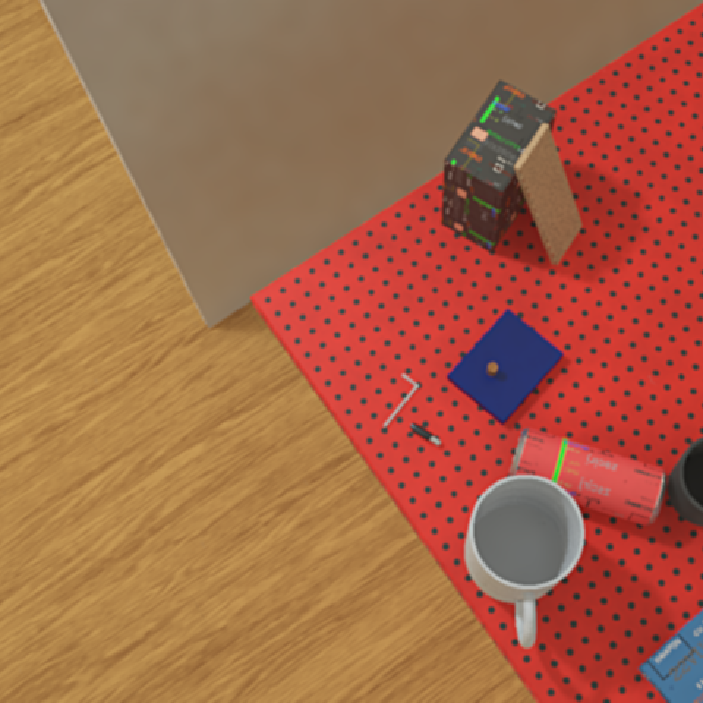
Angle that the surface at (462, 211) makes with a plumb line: 0 deg
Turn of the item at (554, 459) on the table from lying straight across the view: 19 deg
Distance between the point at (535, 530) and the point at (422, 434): 5.3 inches
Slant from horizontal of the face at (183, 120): 90 deg
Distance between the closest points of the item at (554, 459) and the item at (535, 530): 0.4 inches
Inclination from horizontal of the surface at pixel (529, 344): 0 deg
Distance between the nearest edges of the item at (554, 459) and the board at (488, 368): 0.8 inches
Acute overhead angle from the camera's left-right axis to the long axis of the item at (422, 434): 35 deg
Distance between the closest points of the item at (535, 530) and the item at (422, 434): 2.9 inches
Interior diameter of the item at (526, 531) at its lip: 3.4 inches
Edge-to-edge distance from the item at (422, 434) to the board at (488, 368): 2.0 inches
